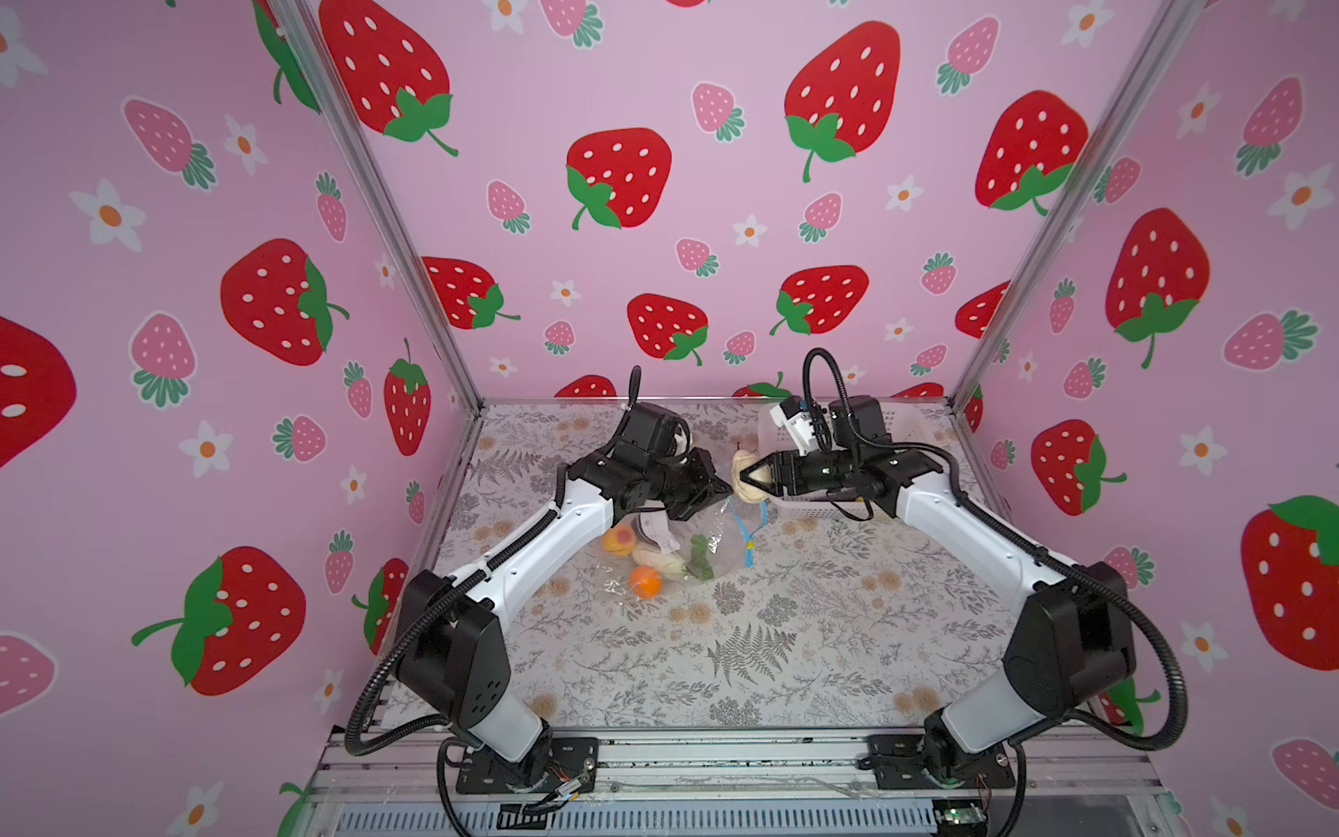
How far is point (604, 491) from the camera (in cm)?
57.2
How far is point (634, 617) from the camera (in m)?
0.91
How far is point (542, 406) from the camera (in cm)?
123.3
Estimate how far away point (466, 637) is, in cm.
42.7
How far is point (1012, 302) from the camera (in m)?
1.04
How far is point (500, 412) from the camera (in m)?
1.22
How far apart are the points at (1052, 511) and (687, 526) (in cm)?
68.1
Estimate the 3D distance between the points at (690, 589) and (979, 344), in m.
0.84
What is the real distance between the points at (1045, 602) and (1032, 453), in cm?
69.6
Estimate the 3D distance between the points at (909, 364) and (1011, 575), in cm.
81.4
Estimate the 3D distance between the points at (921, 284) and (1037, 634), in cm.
79.5
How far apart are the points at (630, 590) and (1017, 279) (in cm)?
96.6
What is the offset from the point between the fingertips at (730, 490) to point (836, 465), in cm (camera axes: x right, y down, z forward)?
14.4, -4.2, -8.2
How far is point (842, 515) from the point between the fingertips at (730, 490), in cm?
17.2
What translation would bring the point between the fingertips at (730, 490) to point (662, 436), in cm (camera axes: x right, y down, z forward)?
-10.0, -8.1, -14.8
